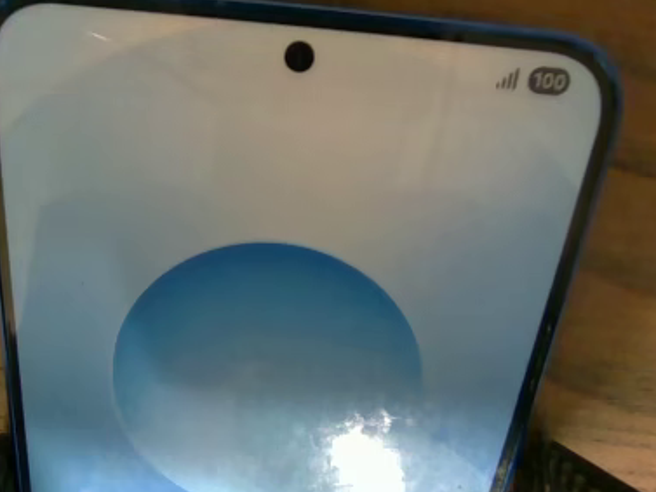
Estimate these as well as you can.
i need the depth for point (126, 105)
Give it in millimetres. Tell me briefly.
The distance from the camera to point (126, 105) is 68 mm.
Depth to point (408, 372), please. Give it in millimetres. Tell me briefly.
Point (408, 372) lies at roughly 83 mm from the camera.
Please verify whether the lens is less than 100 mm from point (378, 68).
yes
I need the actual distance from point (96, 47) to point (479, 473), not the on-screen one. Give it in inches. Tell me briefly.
The vector from point (96, 47) to point (479, 473) has a length of 3.3 in.
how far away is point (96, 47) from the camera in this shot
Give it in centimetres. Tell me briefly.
The depth of point (96, 47) is 6.6 cm.
